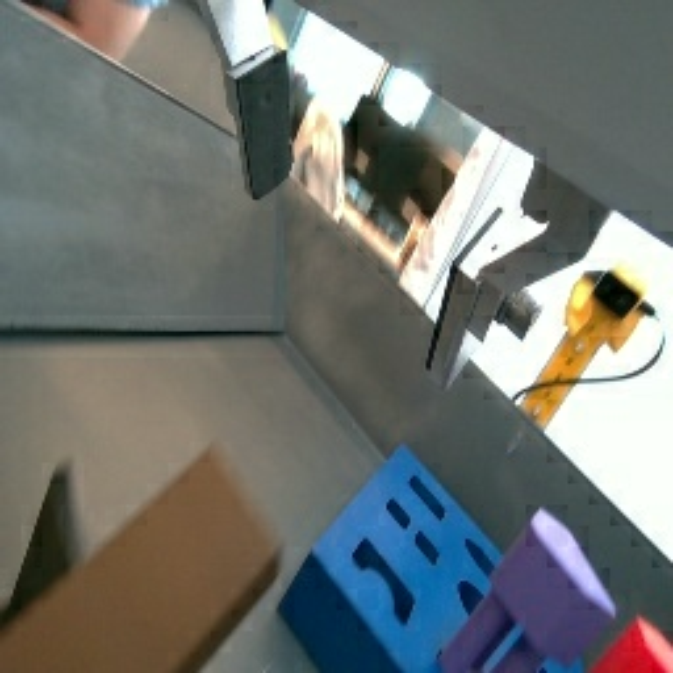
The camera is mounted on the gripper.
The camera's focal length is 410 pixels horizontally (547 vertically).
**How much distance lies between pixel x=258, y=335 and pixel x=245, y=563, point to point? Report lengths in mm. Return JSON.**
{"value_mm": 426}

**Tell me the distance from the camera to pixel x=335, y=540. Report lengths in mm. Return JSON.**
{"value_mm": 299}

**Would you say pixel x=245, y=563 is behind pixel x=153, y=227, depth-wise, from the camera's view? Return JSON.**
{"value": false}

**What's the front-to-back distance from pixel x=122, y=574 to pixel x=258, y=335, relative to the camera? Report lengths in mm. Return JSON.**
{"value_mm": 422}

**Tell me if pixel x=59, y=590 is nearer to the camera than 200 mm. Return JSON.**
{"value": true}

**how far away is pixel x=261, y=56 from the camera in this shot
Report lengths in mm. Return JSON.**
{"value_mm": 141}

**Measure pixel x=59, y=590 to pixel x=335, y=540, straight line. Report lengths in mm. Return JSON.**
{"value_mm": 189}

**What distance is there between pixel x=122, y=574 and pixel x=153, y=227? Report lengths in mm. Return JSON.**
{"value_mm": 340}

